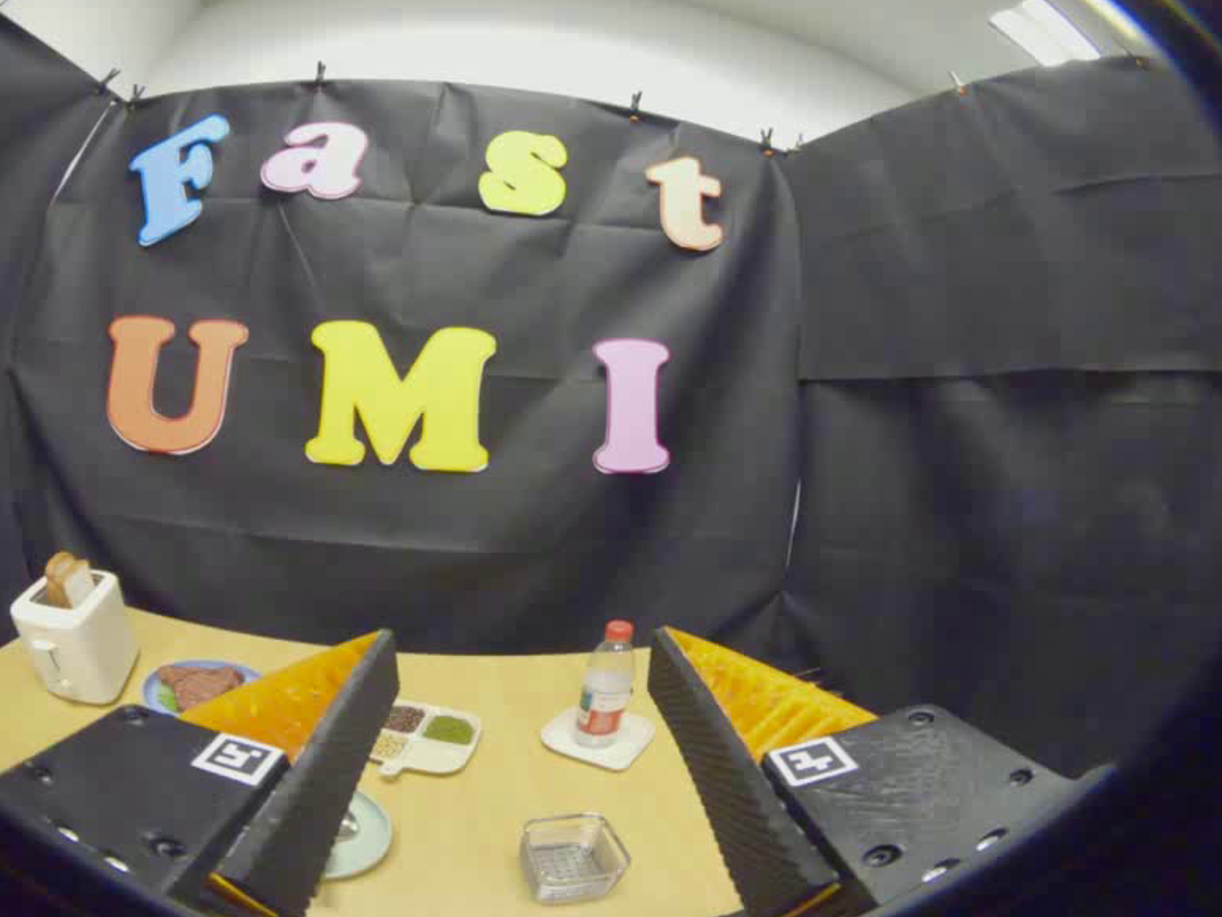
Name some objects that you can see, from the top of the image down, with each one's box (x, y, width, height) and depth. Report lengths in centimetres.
black curtain: [13, 81, 786, 572], 102.6 cm
colorful foam letter: [130, 114, 100, 133], 80.0 cm
colorful foam letter: [261, 122, 108, 78], 88.7 cm
colorful foam letter: [478, 130, 90, 85], 100.5 cm
colorful foam letter: [644, 157, 79, 95], 108.1 cm
colorful foam letter: [106, 315, 143, 140], 78.8 cm
colorful foam letter: [306, 320, 191, 152], 97.1 cm
colorful foam letter: [594, 339, 76, 135], 104.3 cm
plastic bottle: [573, 619, 62, 129], 52.5 cm
meat: [158, 667, 86, 46], 46.6 cm
white square coaster: [540, 706, 115, 65], 55.8 cm

